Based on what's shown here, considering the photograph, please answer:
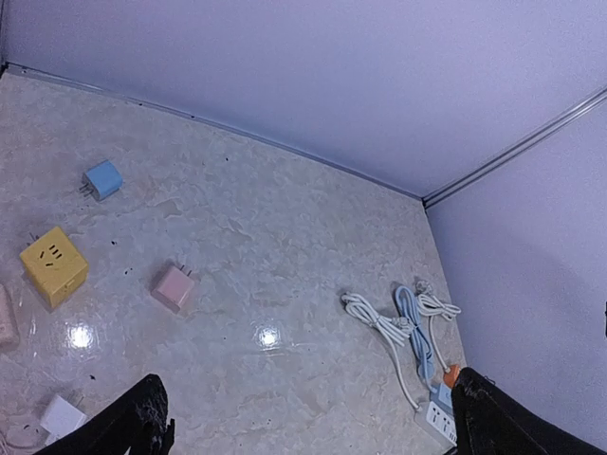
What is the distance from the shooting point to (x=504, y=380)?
0.747 meters

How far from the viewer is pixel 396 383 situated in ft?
1.980

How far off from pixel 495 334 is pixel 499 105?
62.1 cm

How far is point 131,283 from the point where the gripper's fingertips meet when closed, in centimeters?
36.5

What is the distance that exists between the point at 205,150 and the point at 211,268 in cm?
21.6

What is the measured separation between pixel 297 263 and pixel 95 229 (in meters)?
0.332

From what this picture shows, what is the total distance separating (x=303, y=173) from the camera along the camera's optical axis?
69.8 cm

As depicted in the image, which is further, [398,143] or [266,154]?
[398,143]

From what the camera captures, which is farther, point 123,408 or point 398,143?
point 398,143

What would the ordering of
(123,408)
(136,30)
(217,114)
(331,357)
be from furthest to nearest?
(217,114), (331,357), (136,30), (123,408)

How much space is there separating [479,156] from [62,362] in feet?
3.438

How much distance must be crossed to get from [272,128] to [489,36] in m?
0.478

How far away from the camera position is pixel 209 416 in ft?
1.209

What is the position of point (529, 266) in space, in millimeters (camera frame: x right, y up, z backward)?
(624, -107, -782)

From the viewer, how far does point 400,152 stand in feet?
2.665

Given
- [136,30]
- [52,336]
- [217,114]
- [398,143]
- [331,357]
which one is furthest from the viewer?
[398,143]

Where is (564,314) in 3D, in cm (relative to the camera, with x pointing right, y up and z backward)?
(68.3, -22.6, -67.5)

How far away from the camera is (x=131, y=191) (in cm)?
43.4

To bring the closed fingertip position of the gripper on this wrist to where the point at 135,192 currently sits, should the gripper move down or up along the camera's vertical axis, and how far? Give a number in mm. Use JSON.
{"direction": "up", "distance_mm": 101}

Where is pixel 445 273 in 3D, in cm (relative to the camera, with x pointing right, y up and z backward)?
(44.6, -14.4, -99.5)

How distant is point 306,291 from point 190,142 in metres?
0.324

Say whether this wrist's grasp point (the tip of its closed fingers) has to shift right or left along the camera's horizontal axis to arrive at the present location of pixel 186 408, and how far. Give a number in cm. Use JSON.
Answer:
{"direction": "left", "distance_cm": 14.8}

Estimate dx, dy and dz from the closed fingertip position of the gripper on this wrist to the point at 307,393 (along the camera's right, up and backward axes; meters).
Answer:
(0.003, -0.205, -0.380)

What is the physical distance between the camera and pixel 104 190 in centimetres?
38.3

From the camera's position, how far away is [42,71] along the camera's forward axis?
15.87 inches

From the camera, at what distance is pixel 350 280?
0.647 metres
